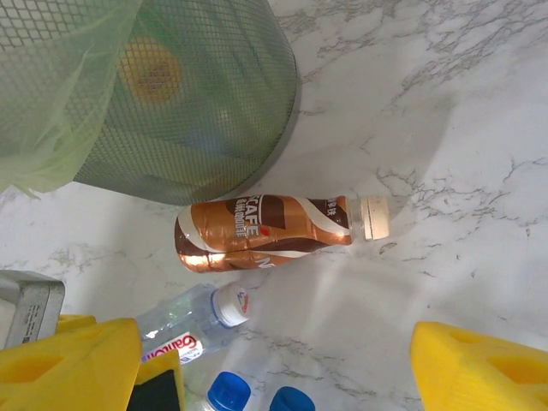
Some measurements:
The gripper's remaining advance to be level with the brown bottle at (255, 231) is 5.8 in.
The side offset from the fingertips to the brown bottle at (255, 231) works out to 0.6 in to the left.
